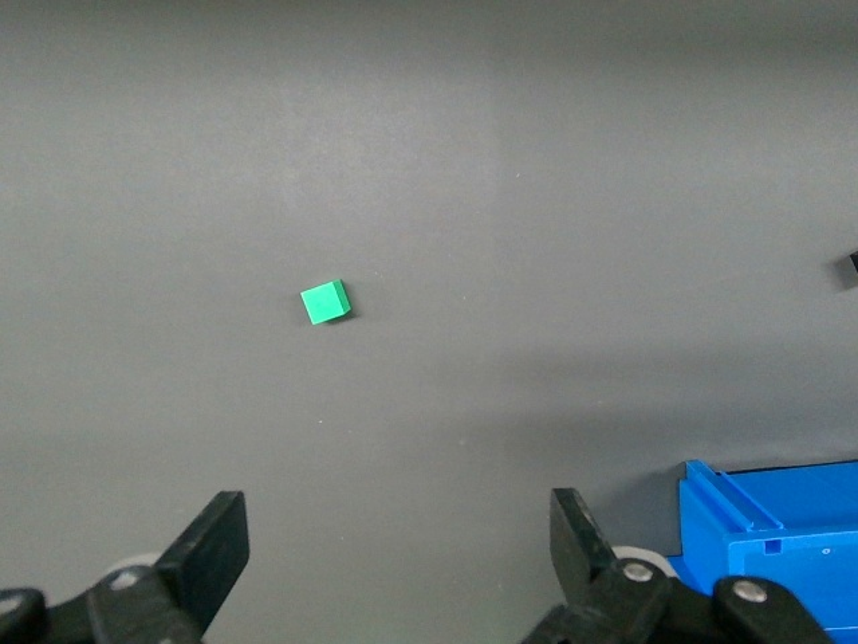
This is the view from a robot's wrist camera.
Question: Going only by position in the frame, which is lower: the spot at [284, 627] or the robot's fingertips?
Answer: the spot at [284, 627]

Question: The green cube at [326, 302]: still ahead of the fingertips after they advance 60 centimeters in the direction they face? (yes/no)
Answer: no

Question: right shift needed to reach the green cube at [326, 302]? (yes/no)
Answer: no

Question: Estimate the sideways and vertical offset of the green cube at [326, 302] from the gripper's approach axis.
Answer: left 9.8 centimeters, then up 5.6 centimeters

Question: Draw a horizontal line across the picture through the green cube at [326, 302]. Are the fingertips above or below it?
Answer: below

